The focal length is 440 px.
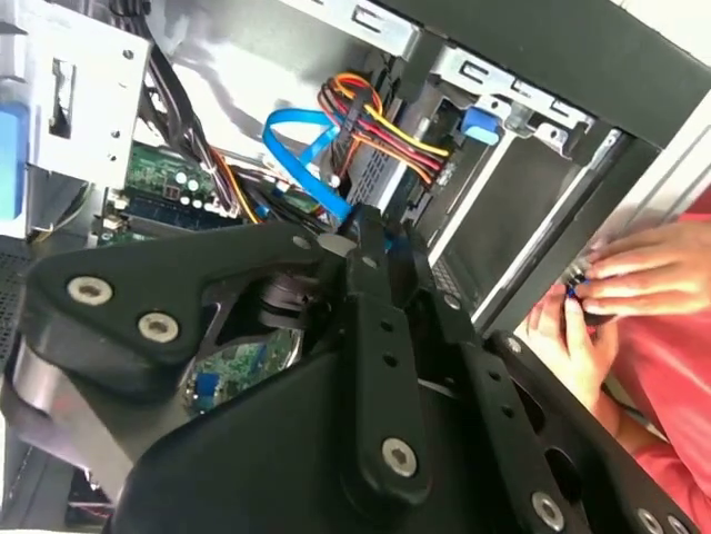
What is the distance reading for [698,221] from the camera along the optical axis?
1.471 feet

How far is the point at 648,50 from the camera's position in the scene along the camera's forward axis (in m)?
0.17

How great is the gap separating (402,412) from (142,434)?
0.04m

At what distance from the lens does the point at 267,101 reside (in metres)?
0.33

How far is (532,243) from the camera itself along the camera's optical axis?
0.756 ft

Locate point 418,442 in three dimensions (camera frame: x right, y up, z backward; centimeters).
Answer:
(1.0, -2.7, -6.6)

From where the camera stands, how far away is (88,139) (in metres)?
0.17

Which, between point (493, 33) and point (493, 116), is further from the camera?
point (493, 116)

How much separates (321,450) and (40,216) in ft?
0.64

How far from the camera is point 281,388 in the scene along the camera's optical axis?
0.243ft

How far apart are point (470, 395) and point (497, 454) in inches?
0.65

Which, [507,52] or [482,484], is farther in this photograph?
[507,52]

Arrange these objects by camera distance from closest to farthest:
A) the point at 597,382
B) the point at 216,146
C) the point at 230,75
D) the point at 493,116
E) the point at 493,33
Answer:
the point at 493,33 < the point at 493,116 < the point at 230,75 < the point at 216,146 < the point at 597,382

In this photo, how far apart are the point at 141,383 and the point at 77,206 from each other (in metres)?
0.32

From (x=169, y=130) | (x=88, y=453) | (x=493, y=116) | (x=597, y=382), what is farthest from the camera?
(x=597, y=382)

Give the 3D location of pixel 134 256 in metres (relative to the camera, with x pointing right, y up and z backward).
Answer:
(-0.040, 0.002, -0.079)

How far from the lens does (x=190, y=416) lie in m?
0.07

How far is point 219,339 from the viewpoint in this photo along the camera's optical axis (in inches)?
3.81

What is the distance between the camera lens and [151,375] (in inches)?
2.53

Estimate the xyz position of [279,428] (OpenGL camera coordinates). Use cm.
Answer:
(-1.1, -2.5, -6.7)

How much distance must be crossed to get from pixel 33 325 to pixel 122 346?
0.01 metres

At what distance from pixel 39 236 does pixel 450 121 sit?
1.008 feet

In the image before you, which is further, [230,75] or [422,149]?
[230,75]
